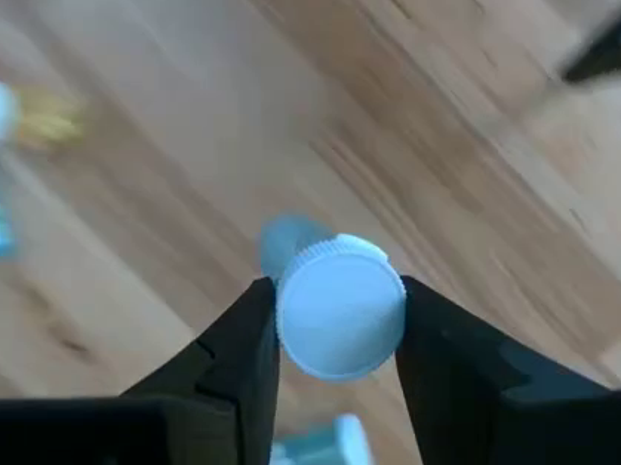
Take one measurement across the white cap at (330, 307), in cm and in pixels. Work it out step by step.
Real span ≈ 2.4 cm
Endpoints: (276, 307), (405, 307)
Span in the image = 405 - 276 = 129 px
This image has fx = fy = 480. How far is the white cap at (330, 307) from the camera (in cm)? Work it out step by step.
Depth = focal length * real span / span in the image = 480 * 2.4 / 129 = 8.9 cm
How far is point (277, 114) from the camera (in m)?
0.221
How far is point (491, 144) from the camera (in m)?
0.217
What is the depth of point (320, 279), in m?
0.089
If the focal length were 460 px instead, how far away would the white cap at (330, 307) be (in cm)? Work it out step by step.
Depth = focal length * real span / span in the image = 460 * 2.4 / 129 = 8.6 cm
